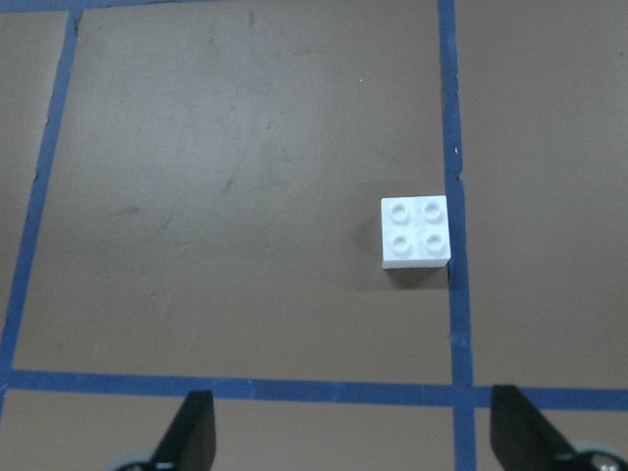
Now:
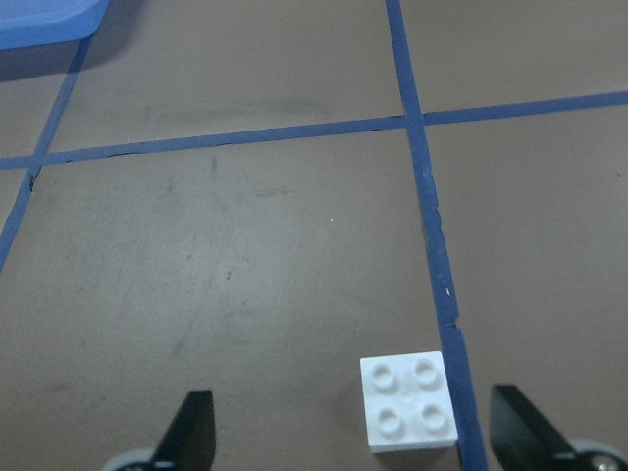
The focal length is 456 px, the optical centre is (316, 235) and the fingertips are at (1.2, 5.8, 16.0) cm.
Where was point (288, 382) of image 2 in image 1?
[321, 215]
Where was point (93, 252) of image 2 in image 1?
[146, 98]
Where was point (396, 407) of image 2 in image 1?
[407, 235]
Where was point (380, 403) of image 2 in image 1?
[395, 232]
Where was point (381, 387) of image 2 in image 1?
[397, 220]
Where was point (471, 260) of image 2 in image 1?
[479, 124]
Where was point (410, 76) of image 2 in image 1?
out of view
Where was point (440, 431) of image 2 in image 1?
[438, 252]
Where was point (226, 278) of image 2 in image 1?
[266, 128]
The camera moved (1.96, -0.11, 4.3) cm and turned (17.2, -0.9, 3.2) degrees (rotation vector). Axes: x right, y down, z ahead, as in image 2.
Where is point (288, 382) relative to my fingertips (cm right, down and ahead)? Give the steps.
Match in image 1: (321, 215)
Lens distortion: small
Without the rotation = (321, 215) rotated by (-17.2, 0.9, -3.2) degrees = (331, 354)
Shift in x = 331 - 288 = 43 px
Pixels from centre = 331 - 316 = 15 px
Depth = (focal length * move right - pixels from centre * move ahead) / shift = (456 * 1.96 - 15 * 4.3) / 43 = (893.76 - 64.5) / 43 = 829.26 / 43 = 19.3 cm
Right of the camera = (x - centre x) * depth / focal length = (288 - 316) * 19.3 / 456 = -1.2 cm
Down from the camera = (y - centre y) * depth / focal length = (382 - 235) * 19.3 / 456 = 6.2 cm
From the fingertips = (right, down, depth) - fingertips = (-1.2, 6.2, 19.3) - (1.2, 5.8, 16.0) = (-2.4, 0.4, 3.3) cm
Between the fingers? no
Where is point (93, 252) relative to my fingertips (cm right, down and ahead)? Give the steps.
Match in image 1: (146, 98)
Lens distortion: small
Without the rotation = (146, 98) rotated by (-17.2, 0.9, -3.2) degrees = (157, 248)
Shift in x = 157 - 93 = 64 px
Pixels from centre = 157 - 316 = -159 px
Depth = (focal length * move right - pixels from centre * move ahead) / shift = (456 * 1.96 - (-159) * 4.3) / 64 = (893.76 - (-683.7)) / 64 = 1577.46 / 64 = 24.6 cm
Right of the camera = (x - centre x) * depth / focal length = (93 - 316) * 24.6 / 456 = -12.0 cm
Down from the camera = (y - centre y) * depth / focal length = (252 - 235) * 24.6 / 456 = 0.9 cm
From the fingertips = (right, down, depth) - fingertips = (-12.0, 0.9, 24.6) - (1.2, 5.8, 16.0) = (-13.2, -4.9, 8.6) cm
Between the fingers? no
